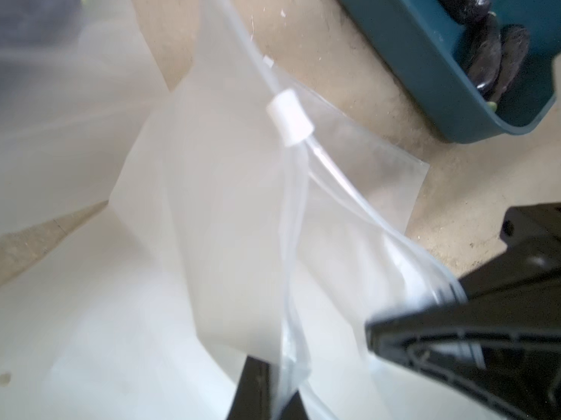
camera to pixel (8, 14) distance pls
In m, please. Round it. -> 0.19 metres
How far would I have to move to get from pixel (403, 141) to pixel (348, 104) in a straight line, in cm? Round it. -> 8 centimetres
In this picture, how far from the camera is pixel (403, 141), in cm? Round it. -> 33 centimetres
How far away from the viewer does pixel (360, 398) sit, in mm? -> 261 millimetres
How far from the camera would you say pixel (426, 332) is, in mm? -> 103 millimetres
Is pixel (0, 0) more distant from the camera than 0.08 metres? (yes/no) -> Yes
